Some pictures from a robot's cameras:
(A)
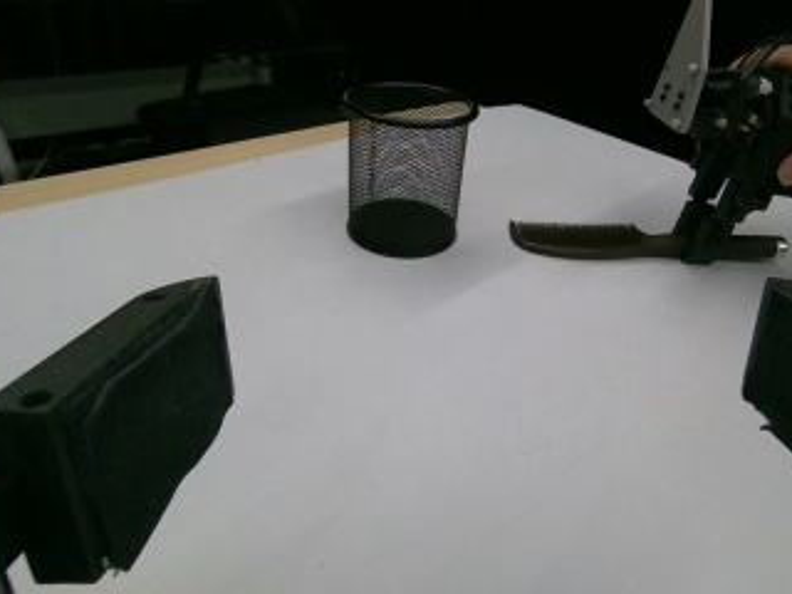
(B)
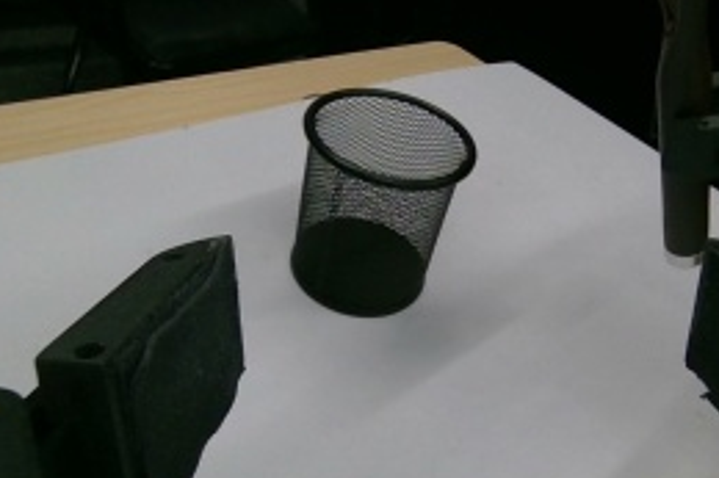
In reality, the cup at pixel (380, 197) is 0.075 m wide.
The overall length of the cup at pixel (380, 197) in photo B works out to 0.127 m.
